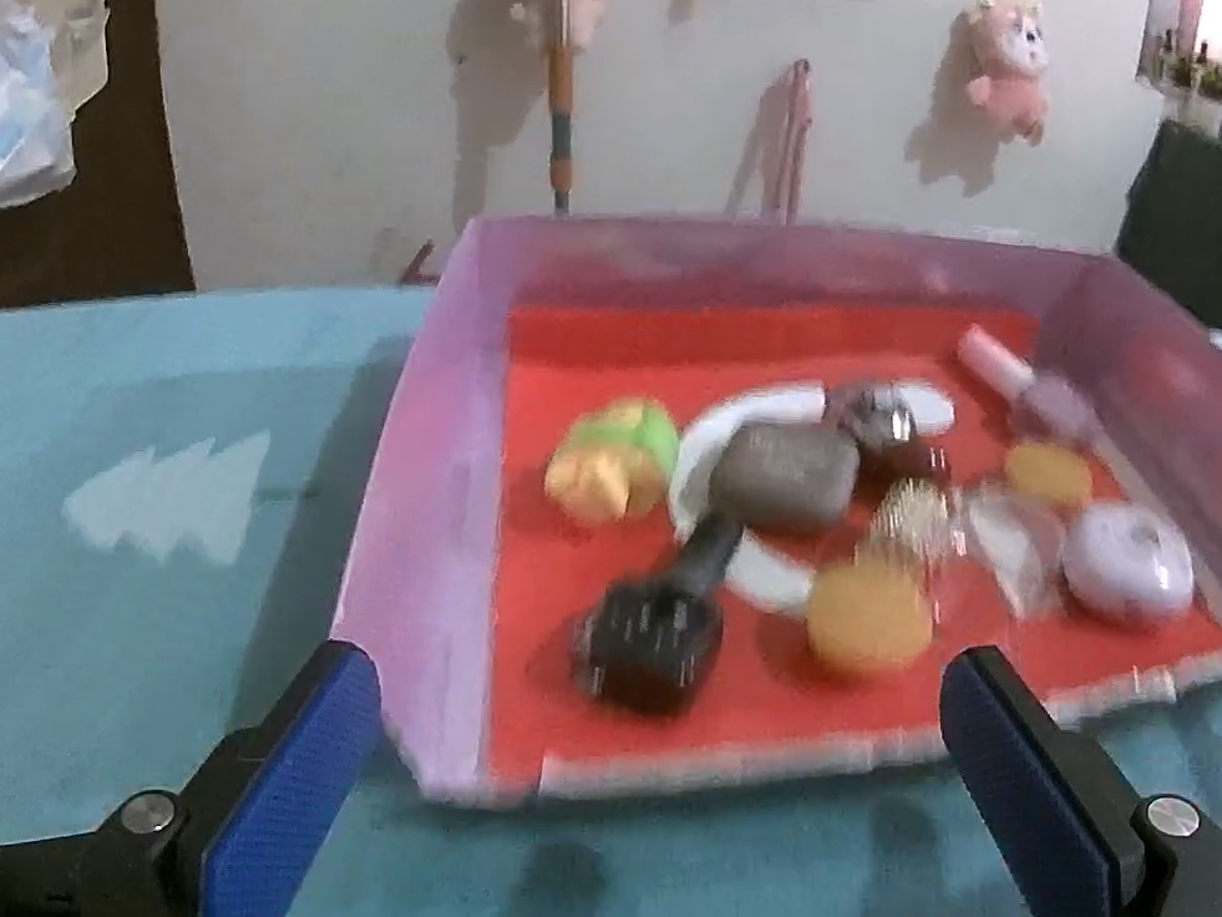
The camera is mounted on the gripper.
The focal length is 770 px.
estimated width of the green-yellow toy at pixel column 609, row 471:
5 cm
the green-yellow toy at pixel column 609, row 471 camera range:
24 cm
